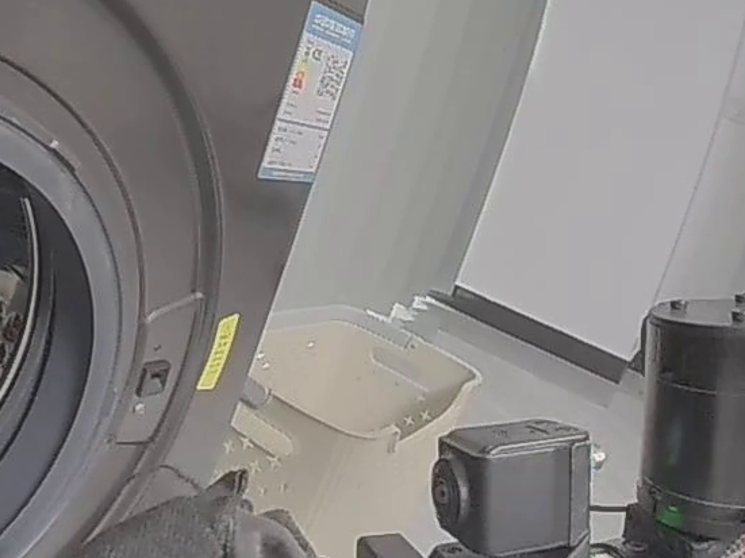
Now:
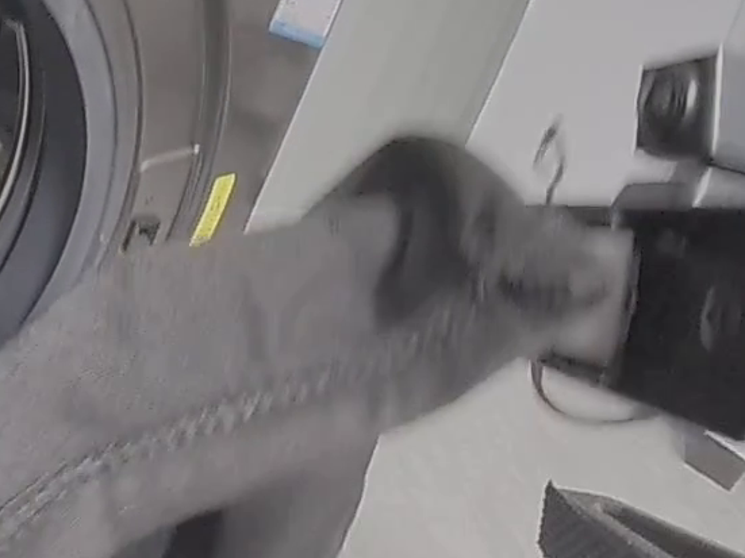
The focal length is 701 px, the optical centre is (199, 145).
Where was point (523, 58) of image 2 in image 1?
[531, 121]
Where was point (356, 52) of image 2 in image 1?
[362, 138]
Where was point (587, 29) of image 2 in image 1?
[591, 85]
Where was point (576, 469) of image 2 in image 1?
hidden
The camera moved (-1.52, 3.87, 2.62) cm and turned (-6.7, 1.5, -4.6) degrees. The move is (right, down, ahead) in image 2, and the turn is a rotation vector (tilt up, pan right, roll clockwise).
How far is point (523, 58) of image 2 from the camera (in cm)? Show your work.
Same point in image 1: (531, 121)
Lens distortion: too large to triangulate
Depth by eye ≈ 238.1 cm
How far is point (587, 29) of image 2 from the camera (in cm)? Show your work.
Same point in image 1: (591, 85)
Lens distortion: too large to triangulate
Depth by eye ≈ 226.4 cm
